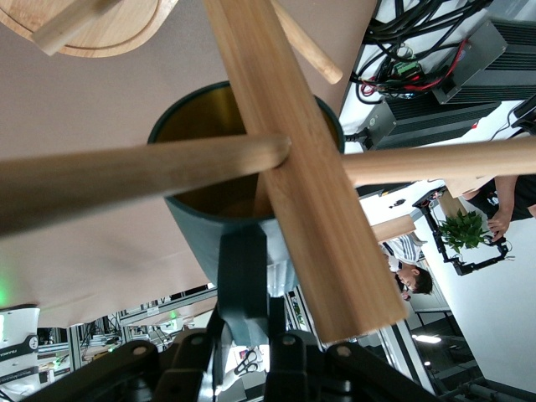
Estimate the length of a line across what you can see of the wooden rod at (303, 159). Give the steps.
Real span ≈ 2.1 cm
Edge pixels: (263, 175), (335, 147)
Span in the image = √((335 − 263)² + (175 − 147)²) = 77 px
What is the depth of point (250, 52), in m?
0.099
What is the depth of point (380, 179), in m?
0.093
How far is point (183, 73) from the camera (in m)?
0.368
